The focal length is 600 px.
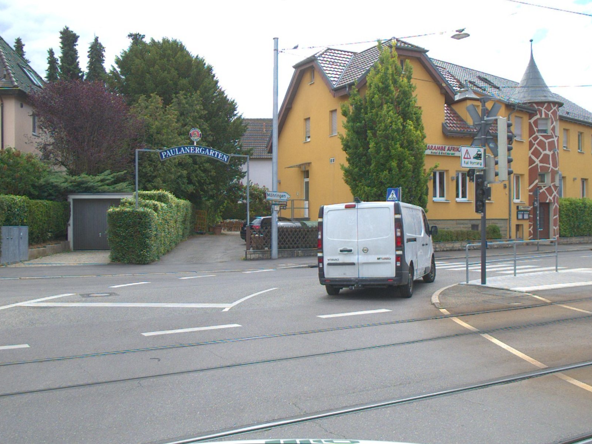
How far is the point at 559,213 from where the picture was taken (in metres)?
36.7

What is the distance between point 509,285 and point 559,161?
25.7 m

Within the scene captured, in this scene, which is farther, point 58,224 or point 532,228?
point 532,228

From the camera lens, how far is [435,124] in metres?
31.8

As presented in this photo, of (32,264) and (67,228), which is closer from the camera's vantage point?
(32,264)

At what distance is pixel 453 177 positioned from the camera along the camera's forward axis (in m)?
32.4

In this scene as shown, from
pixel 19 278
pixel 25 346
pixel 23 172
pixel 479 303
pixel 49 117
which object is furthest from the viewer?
pixel 49 117

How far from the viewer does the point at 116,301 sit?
40.2 feet

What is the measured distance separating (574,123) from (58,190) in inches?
1422

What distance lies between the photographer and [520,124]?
35.6m

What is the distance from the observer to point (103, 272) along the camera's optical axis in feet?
63.1

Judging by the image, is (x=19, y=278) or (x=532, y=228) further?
(x=532, y=228)

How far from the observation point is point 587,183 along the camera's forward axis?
45987mm

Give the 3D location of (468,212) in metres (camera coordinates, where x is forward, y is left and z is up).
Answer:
(33.05, -9.49, 0.49)

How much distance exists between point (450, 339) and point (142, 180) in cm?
2807

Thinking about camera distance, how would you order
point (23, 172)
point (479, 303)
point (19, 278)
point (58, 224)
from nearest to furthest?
1. point (479, 303)
2. point (19, 278)
3. point (23, 172)
4. point (58, 224)

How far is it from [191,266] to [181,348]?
1432cm

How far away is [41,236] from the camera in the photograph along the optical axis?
23.7 metres

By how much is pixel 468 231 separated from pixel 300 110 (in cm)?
1156

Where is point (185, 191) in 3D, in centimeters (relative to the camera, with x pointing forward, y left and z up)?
(3624, 674, 178)

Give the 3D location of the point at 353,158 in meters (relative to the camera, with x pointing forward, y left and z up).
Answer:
(28.38, -2.75, 2.86)

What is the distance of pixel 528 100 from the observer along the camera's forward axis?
36.1 metres

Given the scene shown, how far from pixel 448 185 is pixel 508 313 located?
2300 cm
